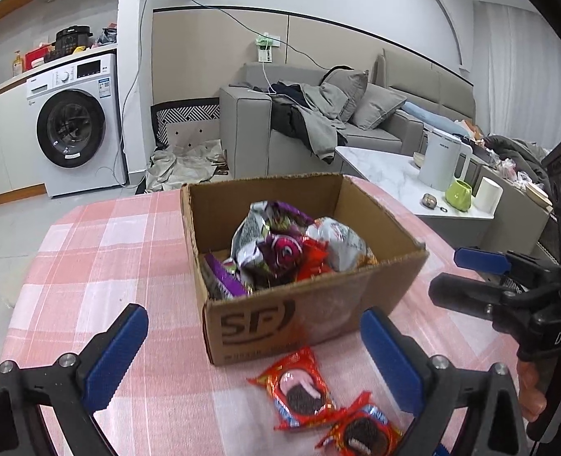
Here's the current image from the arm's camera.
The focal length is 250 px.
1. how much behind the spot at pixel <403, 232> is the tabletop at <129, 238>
93 millimeters
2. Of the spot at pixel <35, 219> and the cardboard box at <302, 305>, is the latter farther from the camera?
no
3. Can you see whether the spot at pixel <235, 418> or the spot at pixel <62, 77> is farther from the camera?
the spot at pixel <62, 77>
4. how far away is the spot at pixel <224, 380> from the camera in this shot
192 millimeters
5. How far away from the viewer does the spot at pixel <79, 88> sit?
893 millimeters
